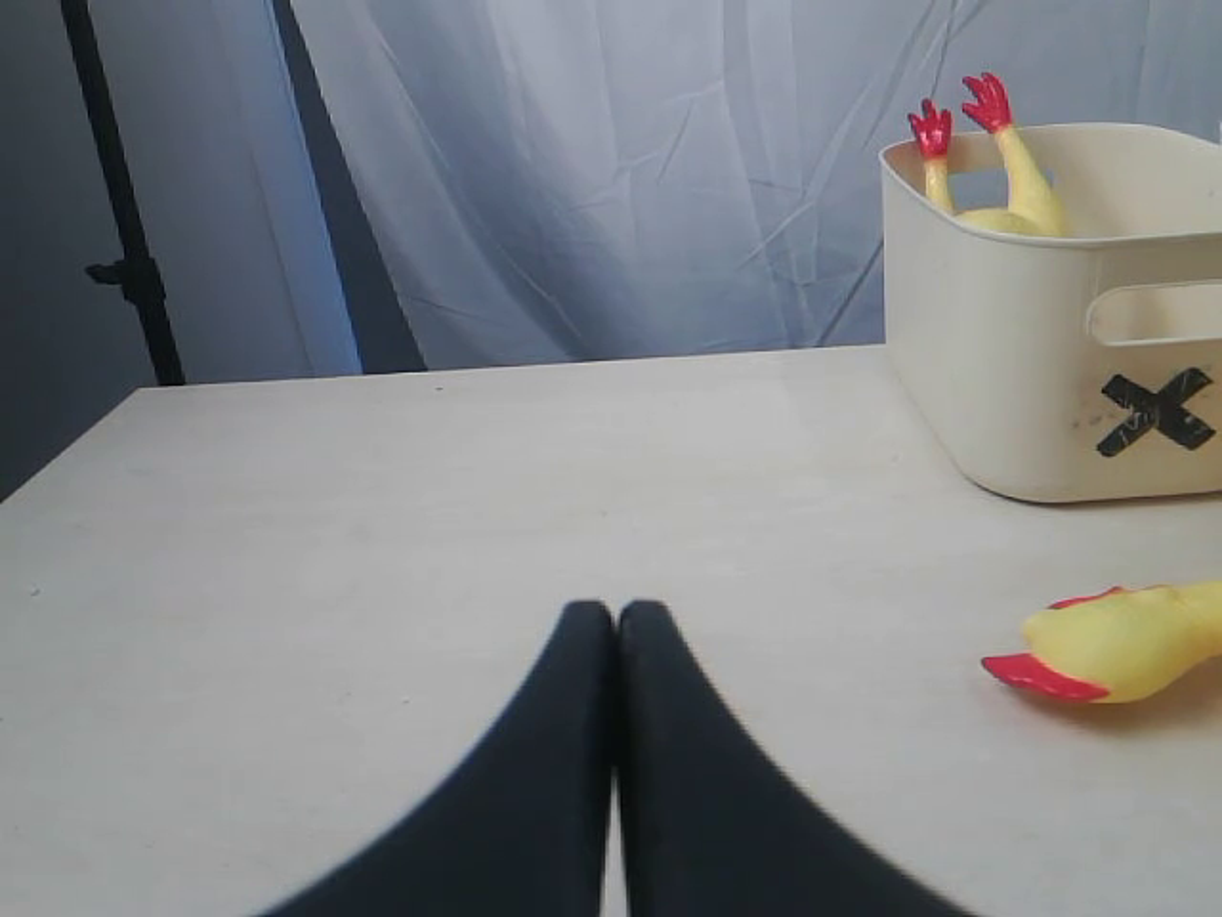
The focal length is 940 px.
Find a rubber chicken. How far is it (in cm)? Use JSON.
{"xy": [1117, 644], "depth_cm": 35.8}
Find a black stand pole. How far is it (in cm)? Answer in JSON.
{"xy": [138, 276], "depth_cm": 80.9}
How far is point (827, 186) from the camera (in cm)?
80.8
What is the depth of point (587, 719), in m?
0.087
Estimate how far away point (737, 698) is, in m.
0.400
